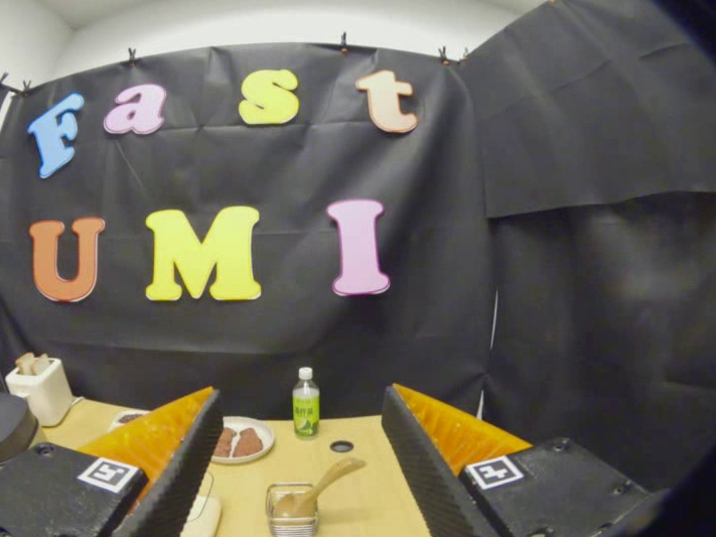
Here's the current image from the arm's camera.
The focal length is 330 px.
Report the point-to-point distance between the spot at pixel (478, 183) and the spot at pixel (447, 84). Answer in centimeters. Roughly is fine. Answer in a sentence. The direct distance between the spot at pixel (478, 183) and the spot at pixel (447, 84) works out to 46 cm.
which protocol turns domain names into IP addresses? DNS
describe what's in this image A gripper's two open jaws face a light wooden table with a bottle, a plate of food, a toaster and a small container with a spoon, in front of a black backdrop with colourful letters reading "Fast UMI".
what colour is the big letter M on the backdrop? Yellow
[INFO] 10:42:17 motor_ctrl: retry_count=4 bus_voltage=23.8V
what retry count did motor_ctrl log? The logged retry count is 4.
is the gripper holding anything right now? No, nothing
